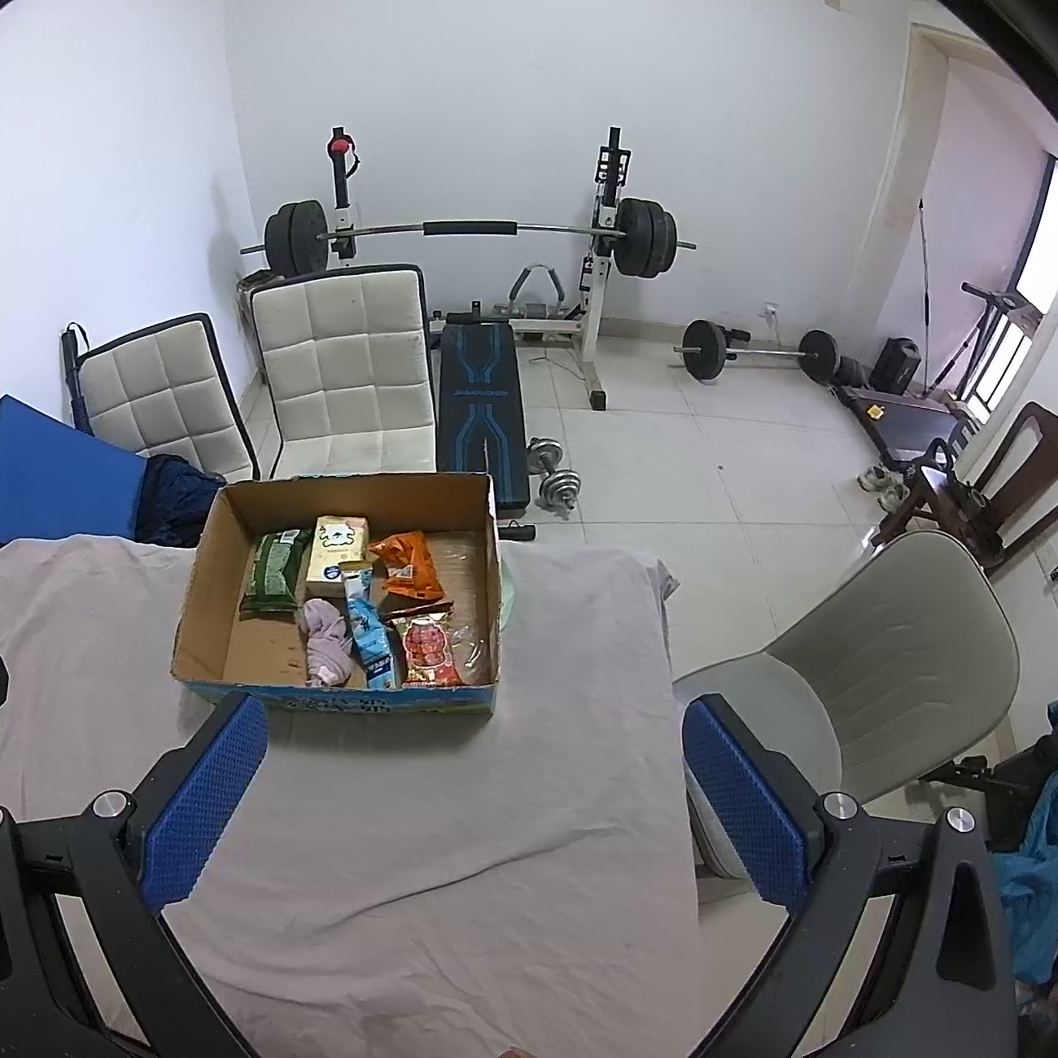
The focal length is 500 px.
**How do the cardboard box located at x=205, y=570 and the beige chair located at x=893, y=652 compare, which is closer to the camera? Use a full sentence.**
Comparing the cardboard box located at x=205, y=570 and the beige chair located at x=893, y=652, the smaller distance from the camera belongs to the cardboard box.

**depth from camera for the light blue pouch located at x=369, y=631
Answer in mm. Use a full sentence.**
The light blue pouch located at x=369, y=631 sits 549mm from the camera.

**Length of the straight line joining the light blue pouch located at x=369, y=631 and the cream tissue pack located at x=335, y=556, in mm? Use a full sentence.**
The straight-line distance between the light blue pouch located at x=369, y=631 and the cream tissue pack located at x=335, y=556 is 105mm.

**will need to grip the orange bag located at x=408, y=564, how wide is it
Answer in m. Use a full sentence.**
The orange bag located at x=408, y=564 is approximately 0.060m in width.

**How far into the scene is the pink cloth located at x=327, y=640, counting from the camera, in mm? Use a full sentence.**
The pink cloth located at x=327, y=640 has a depth from the camera of 535mm.

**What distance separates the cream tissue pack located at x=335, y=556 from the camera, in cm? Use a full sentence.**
The distance from the camera to the cream tissue pack located at x=335, y=556 is 58.8cm.

